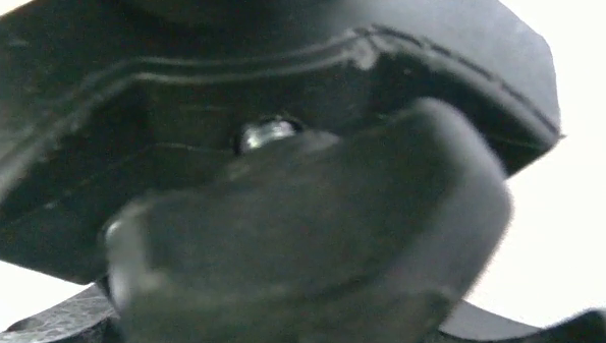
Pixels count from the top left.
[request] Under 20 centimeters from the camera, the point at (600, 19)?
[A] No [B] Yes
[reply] A
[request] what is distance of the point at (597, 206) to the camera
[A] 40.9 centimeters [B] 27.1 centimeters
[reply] A
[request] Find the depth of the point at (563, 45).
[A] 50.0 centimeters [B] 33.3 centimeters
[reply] A
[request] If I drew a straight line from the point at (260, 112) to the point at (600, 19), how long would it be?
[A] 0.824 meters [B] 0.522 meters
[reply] B
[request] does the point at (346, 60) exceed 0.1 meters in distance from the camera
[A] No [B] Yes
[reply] A
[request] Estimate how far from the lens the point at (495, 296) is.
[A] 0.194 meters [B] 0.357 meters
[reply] B
